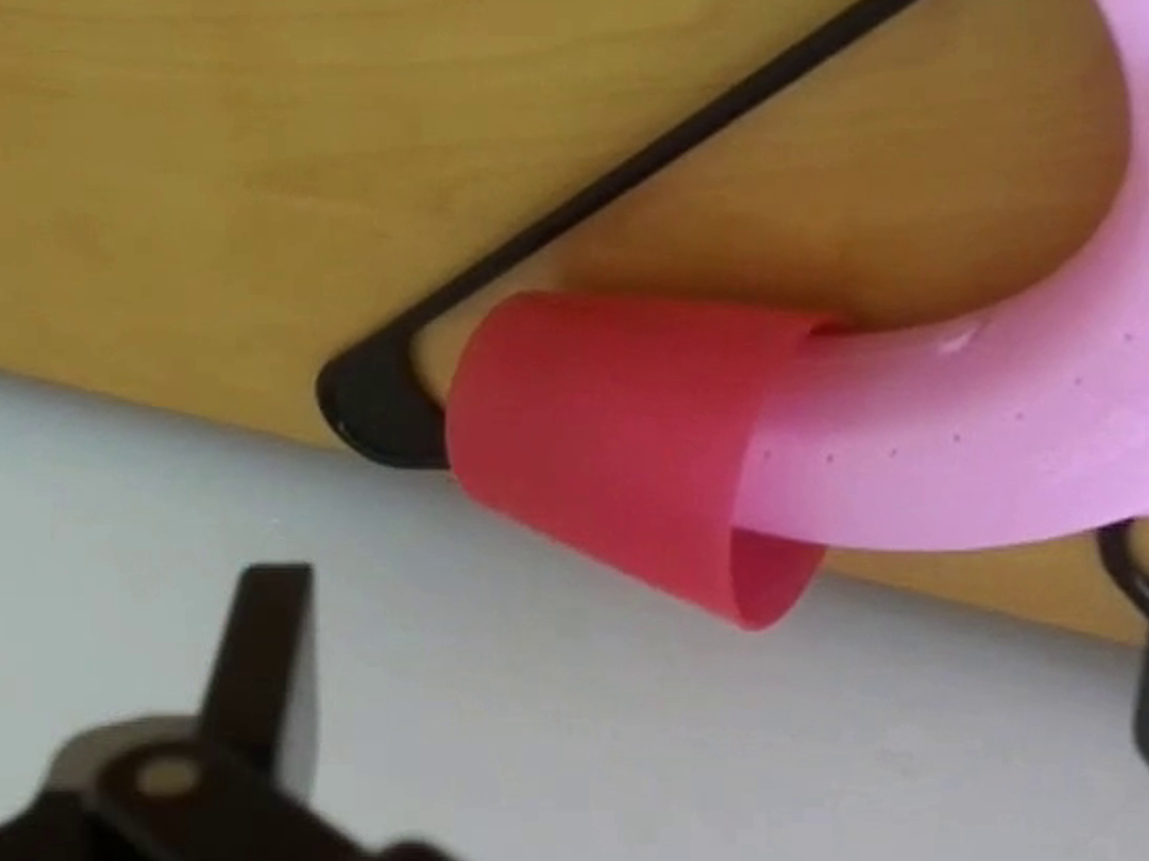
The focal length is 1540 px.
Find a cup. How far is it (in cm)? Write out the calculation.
Pixel: (621, 424)
Edge pixels: (631, 575), (642, 297)
Size in pixels = sqrt((642 - 631)^2 + (575 - 297)^2) = 278 px
True size ≈ 6.6 cm
Distance = focal length * true size / size in pixels = 1540 * 6.6 / 278 = 36.6 cm
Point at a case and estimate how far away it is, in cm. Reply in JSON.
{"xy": [1093, 373], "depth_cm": 31.6}
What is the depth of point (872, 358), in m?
0.343
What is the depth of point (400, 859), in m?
0.097
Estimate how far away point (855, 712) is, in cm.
42.1
